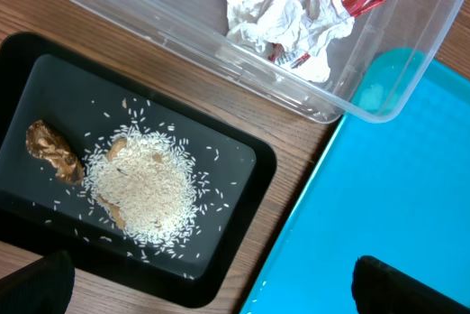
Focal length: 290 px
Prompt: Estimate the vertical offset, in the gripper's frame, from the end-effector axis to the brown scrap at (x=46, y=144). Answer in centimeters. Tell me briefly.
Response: The gripper should go 3.2 centimetres down.

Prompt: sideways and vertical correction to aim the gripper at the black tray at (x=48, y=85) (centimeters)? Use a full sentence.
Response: To face the black tray at (x=48, y=85) head-on, the hand should translate 16.5 centimetres left and 1.5 centimetres up.

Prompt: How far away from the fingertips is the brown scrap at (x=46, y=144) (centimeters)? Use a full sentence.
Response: The separation between the fingertips and the brown scrap at (x=46, y=144) measures 24.2 centimetres.

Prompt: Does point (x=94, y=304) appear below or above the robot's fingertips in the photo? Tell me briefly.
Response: Point (x=94, y=304) appears below the robot's fingertips in the photo.

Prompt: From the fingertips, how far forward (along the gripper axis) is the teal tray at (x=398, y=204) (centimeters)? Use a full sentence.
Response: The remaining forward travel before the fingers are even with the teal tray at (x=398, y=204) is 22.2 centimetres.

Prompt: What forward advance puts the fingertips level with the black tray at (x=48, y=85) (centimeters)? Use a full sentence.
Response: Counting only the direction the gripper points, the black tray at (x=48, y=85) is ahead of the jaw tips by 22.1 centimetres.

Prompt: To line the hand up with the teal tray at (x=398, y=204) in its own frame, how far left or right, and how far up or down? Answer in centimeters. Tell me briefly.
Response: It's 22.1 centimetres right and 12.6 centimetres down.

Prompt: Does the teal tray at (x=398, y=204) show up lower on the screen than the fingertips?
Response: No.

